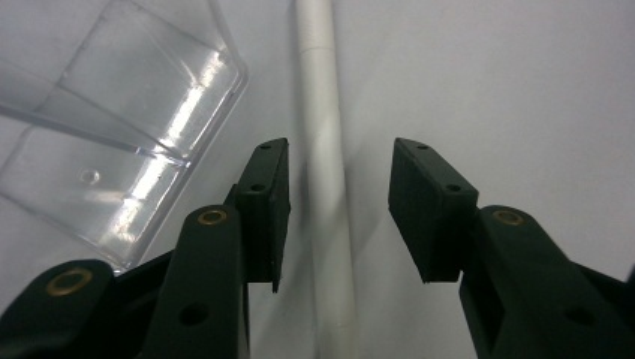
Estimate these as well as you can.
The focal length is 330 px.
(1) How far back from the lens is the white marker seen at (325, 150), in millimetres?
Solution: About 112 millimetres.
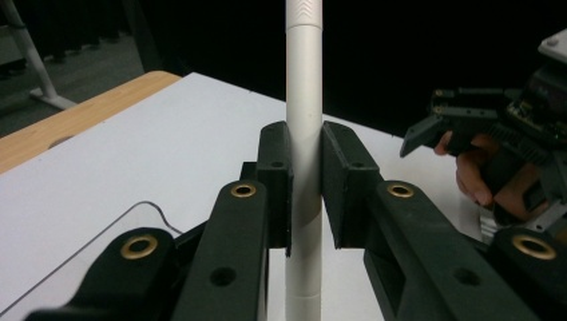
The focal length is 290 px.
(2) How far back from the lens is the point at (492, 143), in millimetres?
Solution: About 268 millimetres.
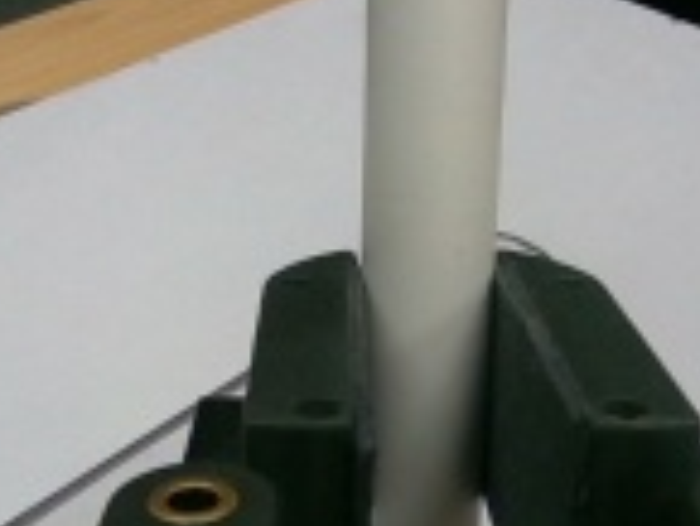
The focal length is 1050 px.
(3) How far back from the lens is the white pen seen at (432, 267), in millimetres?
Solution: About 91 millimetres.
